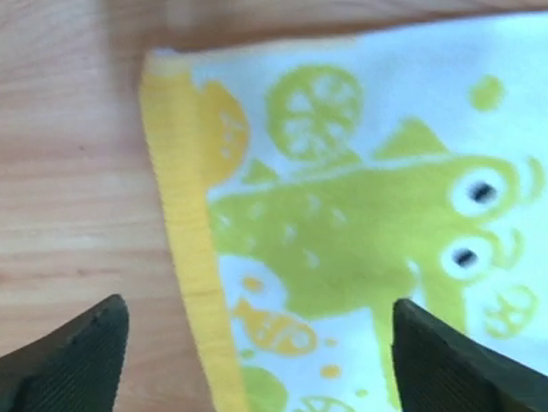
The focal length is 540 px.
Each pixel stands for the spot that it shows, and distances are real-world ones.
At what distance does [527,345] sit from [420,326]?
20.6cm

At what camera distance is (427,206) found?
0.232 metres

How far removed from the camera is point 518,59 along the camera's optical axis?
0.659 feet

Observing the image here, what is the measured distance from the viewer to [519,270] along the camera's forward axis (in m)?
0.259

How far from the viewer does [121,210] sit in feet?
0.724

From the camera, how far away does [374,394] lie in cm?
30.3

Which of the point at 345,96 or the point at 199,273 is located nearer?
the point at 345,96

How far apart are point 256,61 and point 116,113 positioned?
5.4cm

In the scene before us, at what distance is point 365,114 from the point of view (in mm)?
206

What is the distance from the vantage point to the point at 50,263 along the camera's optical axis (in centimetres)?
23.2

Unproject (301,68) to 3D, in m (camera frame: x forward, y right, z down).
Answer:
(0.193, 0.009, -0.048)

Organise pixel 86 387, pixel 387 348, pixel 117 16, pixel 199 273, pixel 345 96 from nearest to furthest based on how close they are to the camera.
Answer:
1. pixel 86 387
2. pixel 117 16
3. pixel 345 96
4. pixel 199 273
5. pixel 387 348

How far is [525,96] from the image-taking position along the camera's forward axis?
0.209 m

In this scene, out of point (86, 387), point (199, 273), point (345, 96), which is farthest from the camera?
point (199, 273)

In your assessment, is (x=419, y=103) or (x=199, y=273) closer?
(x=419, y=103)

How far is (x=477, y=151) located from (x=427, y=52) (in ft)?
0.159

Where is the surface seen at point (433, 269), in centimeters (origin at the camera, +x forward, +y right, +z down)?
(25.3, 7.4, 3.0)

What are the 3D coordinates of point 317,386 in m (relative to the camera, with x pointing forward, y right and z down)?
(0.295, 0.024, 0.099)

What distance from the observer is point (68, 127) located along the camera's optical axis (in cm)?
19.9

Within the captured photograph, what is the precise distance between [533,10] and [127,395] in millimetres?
256

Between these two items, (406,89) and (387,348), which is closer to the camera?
(406,89)

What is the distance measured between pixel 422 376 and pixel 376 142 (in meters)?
0.117

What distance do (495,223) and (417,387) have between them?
0.476 feet
